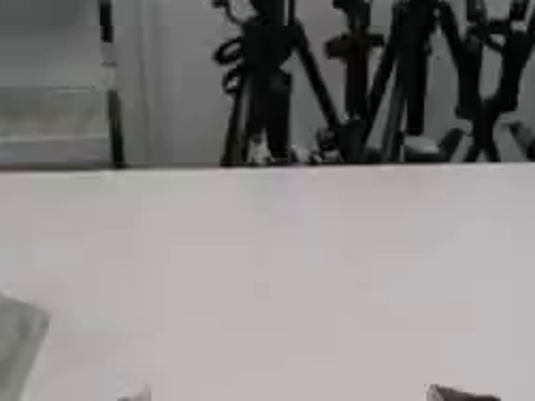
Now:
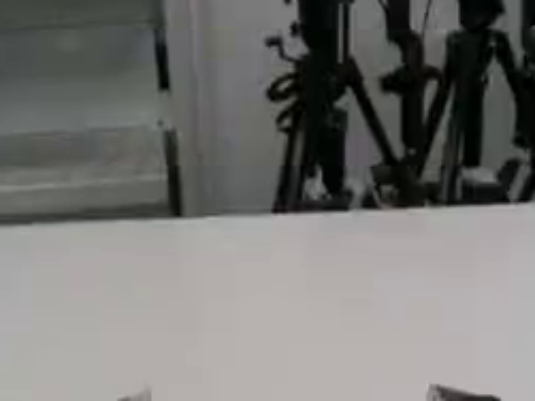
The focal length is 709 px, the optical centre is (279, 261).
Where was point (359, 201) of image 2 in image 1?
[304, 165]
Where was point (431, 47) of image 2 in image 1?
[377, 15]
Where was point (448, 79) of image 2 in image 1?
[393, 48]
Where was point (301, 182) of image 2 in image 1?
[246, 146]
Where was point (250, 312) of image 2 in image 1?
[185, 260]
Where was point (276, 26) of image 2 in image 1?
out of view
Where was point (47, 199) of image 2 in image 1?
out of view
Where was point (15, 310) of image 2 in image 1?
out of view
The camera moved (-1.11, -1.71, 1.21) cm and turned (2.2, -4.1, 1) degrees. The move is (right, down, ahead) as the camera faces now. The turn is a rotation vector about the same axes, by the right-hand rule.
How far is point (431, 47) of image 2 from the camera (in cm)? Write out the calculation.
Match in image 1: (377, 15)
Lens distortion: small
With the camera's turn undone = (377, 15) rotated by (-2.2, 4.1, -1) degrees = (424, 40)
Shift in x = 424 − 431 = -7 px, too small to triangulate
Estimated depth ≈ 145.5 cm
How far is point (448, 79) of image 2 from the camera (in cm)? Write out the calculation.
Match in image 1: (393, 48)
Lens distortion: small
With the camera's turn undone = (393, 48) rotated by (-2.2, 4.1, -1) degrees = (441, 72)
Shift in x = 441 − 448 = -7 px, too small to triangulate
Estimated depth ≈ 119.6 cm
